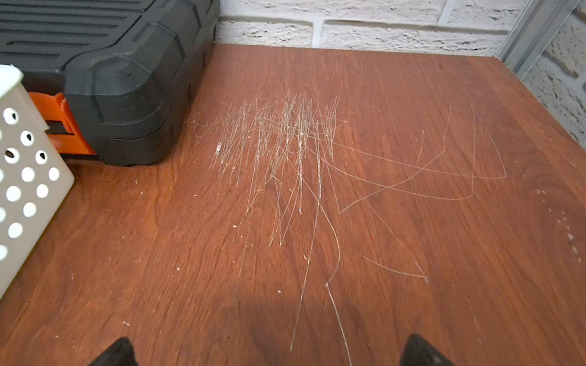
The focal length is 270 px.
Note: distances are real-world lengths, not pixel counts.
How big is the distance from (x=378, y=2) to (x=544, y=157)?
267mm

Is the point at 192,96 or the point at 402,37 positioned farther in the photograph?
the point at 402,37

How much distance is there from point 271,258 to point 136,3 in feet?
0.808

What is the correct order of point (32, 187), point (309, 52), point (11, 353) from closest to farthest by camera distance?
point (11, 353) < point (32, 187) < point (309, 52)

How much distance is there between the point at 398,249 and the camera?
19.9 centimetres

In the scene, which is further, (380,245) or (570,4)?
(570,4)

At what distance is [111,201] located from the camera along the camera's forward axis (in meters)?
0.196

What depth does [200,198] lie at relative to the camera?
0.207 meters

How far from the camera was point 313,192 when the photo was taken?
0.224m

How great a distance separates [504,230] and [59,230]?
32.8 cm

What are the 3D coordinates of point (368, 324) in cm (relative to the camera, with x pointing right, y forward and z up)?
(4.4, 16.2, -7.9)

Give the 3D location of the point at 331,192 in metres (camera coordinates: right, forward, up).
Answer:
(0.030, 0.226, -0.008)

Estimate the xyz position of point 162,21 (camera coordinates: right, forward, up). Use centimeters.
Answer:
(-11.0, 22.4, 12.7)

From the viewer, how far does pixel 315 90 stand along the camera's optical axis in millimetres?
320

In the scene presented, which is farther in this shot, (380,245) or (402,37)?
(402,37)

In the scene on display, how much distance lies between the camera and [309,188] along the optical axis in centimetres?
22.6

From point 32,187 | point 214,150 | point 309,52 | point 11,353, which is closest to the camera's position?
point 11,353

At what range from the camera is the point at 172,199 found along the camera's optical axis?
0.669ft

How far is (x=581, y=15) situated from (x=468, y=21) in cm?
11.4

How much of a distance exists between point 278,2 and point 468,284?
0.383m

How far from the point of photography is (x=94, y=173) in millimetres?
212

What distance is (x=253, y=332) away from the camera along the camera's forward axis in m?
0.151

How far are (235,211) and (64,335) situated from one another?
123 mm
